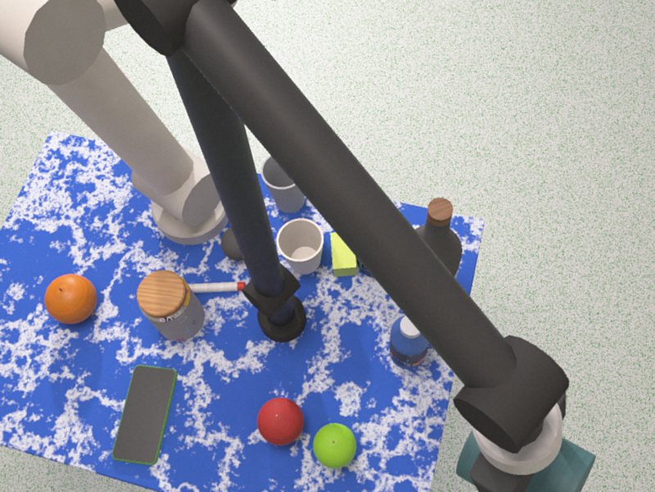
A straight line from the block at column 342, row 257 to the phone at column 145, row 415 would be 15.0 inches long.
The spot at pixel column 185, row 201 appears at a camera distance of 40.9 inches.
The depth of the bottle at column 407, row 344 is 38.0 inches.
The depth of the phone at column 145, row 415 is 41.0 inches.
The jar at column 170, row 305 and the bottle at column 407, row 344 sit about 13.3 inches from each other.
